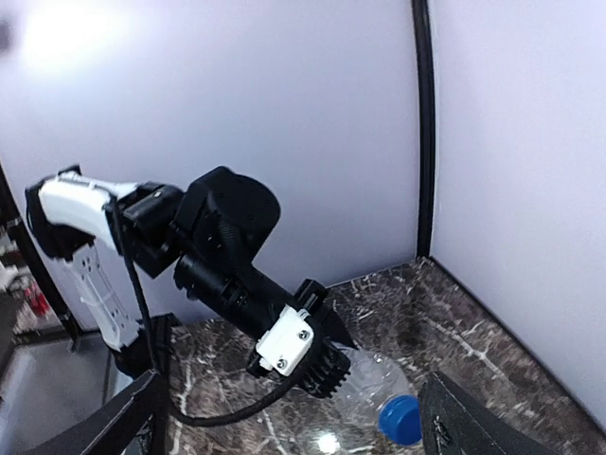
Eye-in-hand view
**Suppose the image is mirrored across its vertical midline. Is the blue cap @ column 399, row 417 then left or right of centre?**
left

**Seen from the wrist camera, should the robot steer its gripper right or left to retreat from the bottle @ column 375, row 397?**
left

